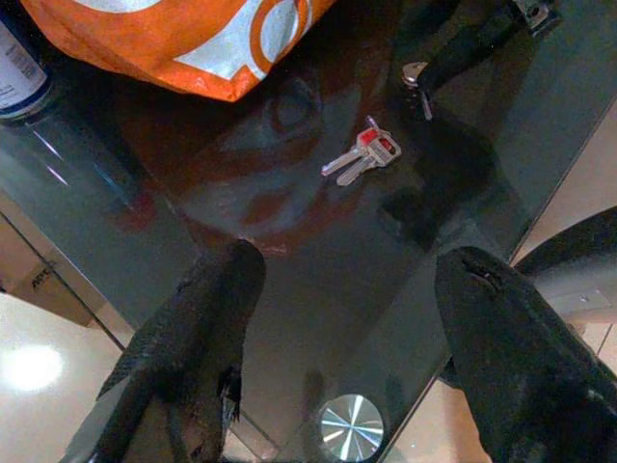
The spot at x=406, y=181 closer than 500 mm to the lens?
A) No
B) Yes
B
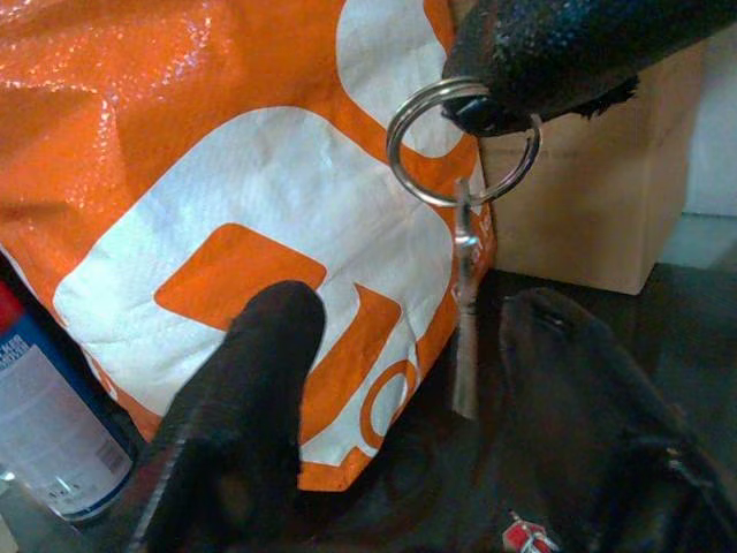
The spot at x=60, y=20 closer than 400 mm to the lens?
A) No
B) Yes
B
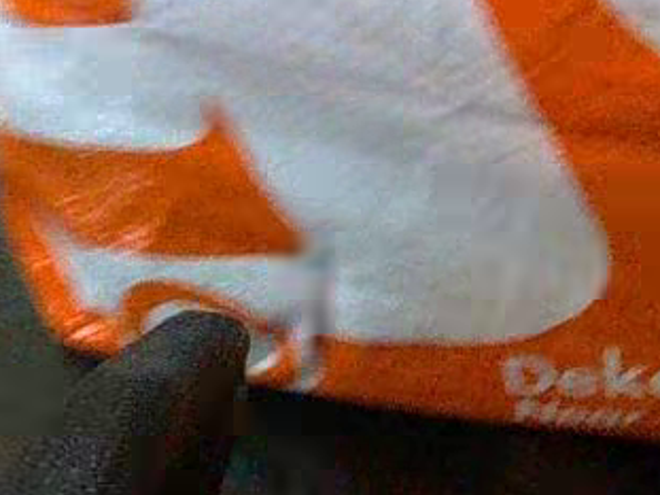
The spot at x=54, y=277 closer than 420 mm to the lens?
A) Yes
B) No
A
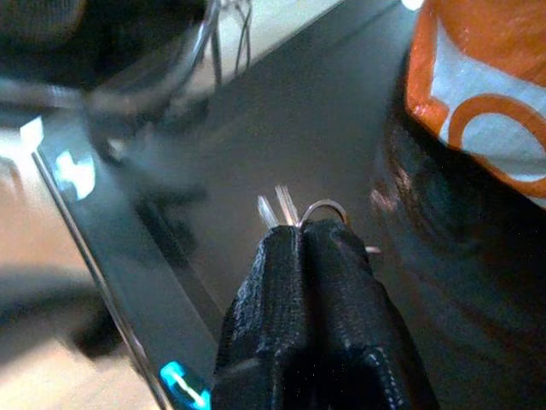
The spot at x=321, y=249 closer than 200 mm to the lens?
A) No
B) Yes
B
